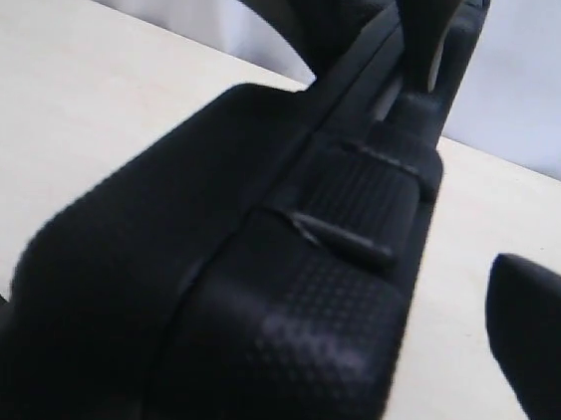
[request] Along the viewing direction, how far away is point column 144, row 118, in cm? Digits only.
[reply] 49.0
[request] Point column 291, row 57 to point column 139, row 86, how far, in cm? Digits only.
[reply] 19.5
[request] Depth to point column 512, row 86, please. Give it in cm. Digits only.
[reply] 57.4
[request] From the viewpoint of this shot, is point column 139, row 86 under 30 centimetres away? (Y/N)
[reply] N
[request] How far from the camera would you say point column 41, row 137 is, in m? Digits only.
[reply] 0.418
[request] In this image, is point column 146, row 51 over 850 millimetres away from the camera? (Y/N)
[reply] N
